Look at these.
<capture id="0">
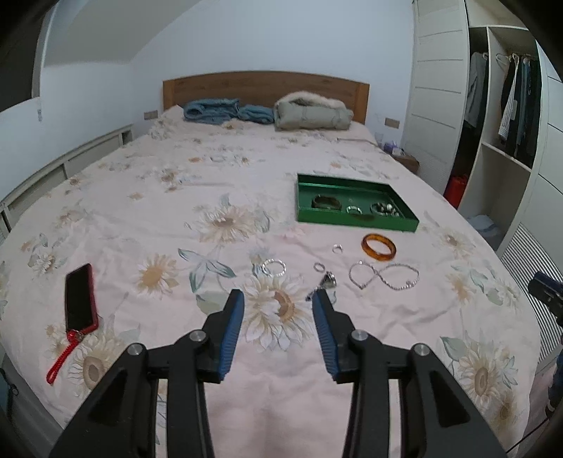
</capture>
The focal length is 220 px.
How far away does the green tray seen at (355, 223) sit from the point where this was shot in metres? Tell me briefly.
0.460m or so.
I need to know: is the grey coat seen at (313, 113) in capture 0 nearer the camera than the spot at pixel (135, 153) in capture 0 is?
nope
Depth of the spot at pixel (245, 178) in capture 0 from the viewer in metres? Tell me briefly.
It's about 0.637m away.
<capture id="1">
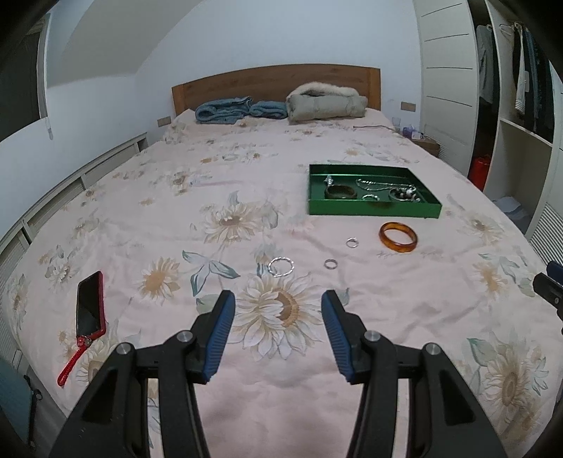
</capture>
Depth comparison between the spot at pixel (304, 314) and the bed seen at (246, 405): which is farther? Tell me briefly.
My answer is the spot at pixel (304, 314).
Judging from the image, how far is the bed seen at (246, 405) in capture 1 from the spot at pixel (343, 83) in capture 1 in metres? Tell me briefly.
2.019m
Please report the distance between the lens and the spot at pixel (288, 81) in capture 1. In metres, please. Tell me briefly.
Looks like 1.471m.
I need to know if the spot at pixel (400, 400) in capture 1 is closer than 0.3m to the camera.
yep
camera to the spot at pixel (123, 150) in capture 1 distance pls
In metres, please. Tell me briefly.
Roughly 1.542m.
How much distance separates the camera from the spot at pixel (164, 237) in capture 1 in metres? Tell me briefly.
Its depth is about 0.399m.
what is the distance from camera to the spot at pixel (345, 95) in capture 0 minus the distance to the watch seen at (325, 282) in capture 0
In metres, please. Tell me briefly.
About 1.207m further away.
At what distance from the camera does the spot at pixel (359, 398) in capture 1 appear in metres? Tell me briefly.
I'd estimate 0.164m.
